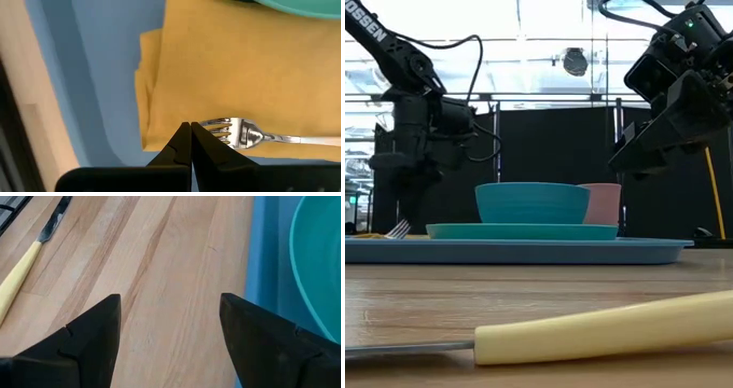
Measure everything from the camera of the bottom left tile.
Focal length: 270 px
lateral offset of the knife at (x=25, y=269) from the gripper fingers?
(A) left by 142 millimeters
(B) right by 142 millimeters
(A)
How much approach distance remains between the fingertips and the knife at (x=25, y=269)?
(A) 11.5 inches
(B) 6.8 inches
(B)
